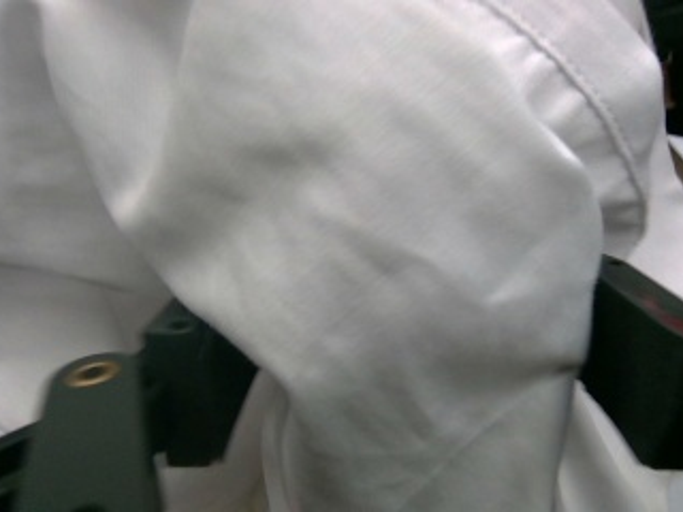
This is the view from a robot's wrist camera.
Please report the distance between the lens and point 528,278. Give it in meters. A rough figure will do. 0.07 m
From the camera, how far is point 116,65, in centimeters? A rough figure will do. 8 cm
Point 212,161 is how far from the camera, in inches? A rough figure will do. 3 in
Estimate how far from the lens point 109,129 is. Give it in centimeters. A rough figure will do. 8 cm
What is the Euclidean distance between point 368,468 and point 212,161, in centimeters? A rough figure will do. 5 cm
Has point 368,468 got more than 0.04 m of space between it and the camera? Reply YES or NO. YES
